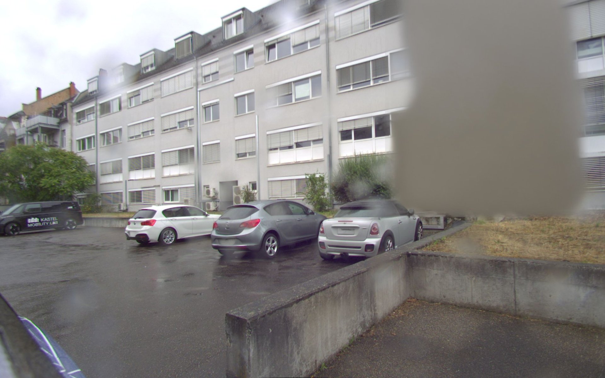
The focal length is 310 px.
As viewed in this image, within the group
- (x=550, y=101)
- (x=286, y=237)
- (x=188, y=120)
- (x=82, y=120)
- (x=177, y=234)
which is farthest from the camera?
(x=82, y=120)

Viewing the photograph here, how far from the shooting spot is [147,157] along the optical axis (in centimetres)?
2838

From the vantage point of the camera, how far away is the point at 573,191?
12.7 metres

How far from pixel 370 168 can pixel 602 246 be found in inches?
318

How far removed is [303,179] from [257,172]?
3.24 metres

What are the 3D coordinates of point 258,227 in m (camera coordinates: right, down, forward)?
(-0.97, 0.95, 7.77)

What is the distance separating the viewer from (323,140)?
18.7m

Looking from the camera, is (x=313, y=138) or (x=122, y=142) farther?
(x=122, y=142)

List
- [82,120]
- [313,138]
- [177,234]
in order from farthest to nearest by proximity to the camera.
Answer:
1. [82,120]
2. [313,138]
3. [177,234]

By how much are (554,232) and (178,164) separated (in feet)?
82.7

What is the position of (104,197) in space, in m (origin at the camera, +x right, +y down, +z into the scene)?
(-20.08, 0.98, 32.58)

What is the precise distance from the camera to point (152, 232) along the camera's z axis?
35.6 feet

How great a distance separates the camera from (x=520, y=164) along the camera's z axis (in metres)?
13.6

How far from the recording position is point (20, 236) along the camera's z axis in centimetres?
1788

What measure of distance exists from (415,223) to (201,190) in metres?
19.3

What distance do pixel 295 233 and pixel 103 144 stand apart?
107 ft

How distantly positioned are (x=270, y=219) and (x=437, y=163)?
422 inches

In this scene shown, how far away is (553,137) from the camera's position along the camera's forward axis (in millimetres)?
13031

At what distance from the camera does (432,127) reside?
612 inches

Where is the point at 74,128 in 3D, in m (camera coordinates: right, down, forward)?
(-25.61, -6.59, 36.02)

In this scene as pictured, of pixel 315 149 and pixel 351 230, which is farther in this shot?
pixel 315 149

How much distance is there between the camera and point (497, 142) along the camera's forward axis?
1408 centimetres

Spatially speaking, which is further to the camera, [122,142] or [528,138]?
[122,142]
